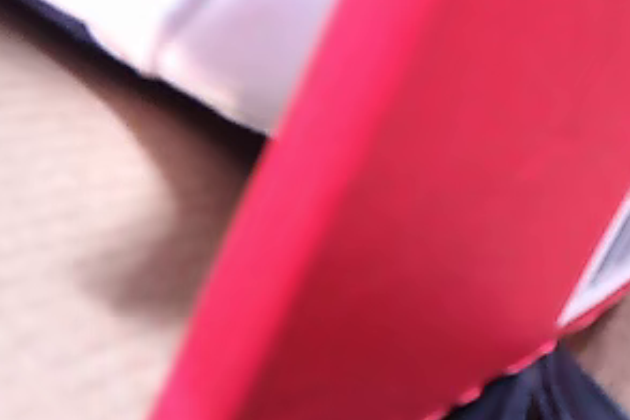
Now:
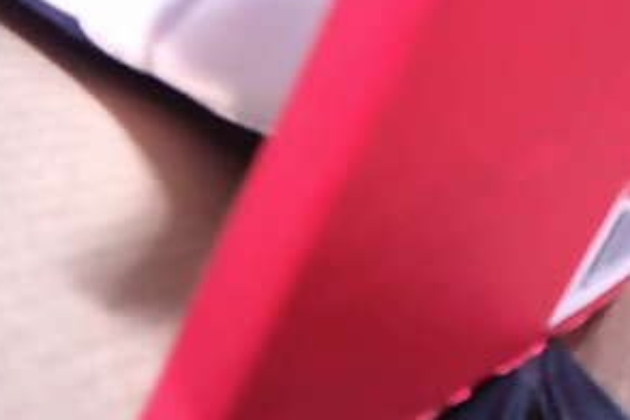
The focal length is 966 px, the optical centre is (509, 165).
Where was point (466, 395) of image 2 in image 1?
[474, 396]
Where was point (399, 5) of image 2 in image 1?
[414, 8]
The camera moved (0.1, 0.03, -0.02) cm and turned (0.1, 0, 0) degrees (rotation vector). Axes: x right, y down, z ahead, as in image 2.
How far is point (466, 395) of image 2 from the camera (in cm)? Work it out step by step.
Same point in image 1: (474, 396)
Lens distortion: small
With the camera's turn undone = (474, 396) rotated by (-0.1, 0, 0) degrees = (474, 398)
Disparity in x = 474 − 466 = 8 px, too small to triangulate
Estimated depth ≈ 10.9 cm
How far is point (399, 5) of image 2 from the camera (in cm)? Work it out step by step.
Same point in image 1: (414, 8)
Lens distortion: small
With the camera's turn undone = (414, 8) rotated by (-0.1, 0, 0) degrees = (414, 10)
Disparity in x = 414 − 399 = 15 px
Pixels from centre = 414 − 509 = -95 px
Depth = (focal length × move right − pixels from centre × move ahead) ÷ disparity = (966 × 0.1 − (-95) × (-0.02)) ÷ 15 = (96.6 − 1.9) ÷ 15 = 94.7 ÷ 15 = 6.3 cm
